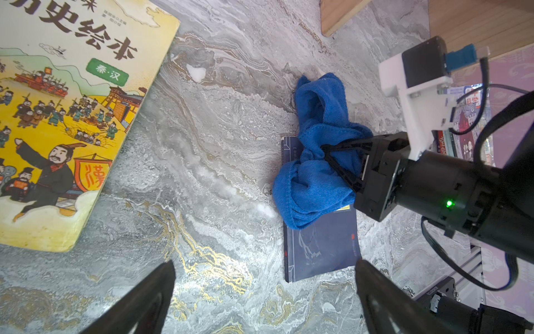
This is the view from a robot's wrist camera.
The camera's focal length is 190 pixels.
Which edge of the photo, left or right, is the book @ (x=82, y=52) nearer to?
(A) left (B) right
A
If this photo were flipped left-to-right, on which side would the book appear, left or right?
(A) left (B) right
B
